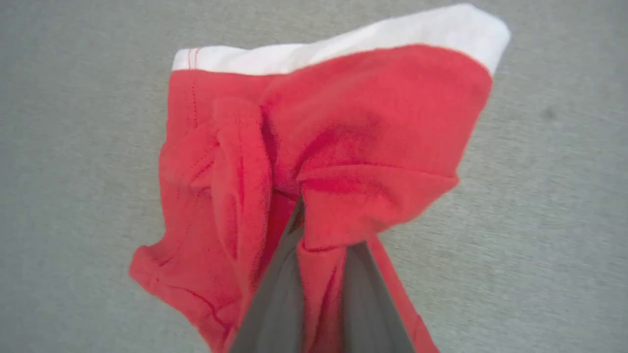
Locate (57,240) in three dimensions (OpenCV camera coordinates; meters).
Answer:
(-0.193, 0.049, 0.175)

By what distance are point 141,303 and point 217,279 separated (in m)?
0.079

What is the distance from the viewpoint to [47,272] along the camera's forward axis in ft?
0.571

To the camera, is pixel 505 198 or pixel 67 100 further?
pixel 67 100

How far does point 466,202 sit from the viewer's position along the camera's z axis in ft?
0.499

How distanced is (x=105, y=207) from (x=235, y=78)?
13.7cm

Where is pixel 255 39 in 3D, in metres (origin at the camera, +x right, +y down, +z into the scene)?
(-0.043, -0.104, 0.182)

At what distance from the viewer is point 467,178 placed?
154 millimetres

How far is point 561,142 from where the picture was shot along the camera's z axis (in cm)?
15.4

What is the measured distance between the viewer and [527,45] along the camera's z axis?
0.166 meters

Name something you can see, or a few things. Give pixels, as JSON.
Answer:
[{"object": "garment", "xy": [343, 146]}]

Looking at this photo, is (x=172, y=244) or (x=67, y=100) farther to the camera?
(x=67, y=100)

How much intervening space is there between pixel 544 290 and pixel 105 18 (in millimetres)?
388

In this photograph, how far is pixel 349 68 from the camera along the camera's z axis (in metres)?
0.113

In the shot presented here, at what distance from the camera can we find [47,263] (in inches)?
6.87

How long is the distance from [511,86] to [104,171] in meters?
0.298

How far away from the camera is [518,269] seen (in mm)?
145

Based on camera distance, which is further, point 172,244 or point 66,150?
point 66,150
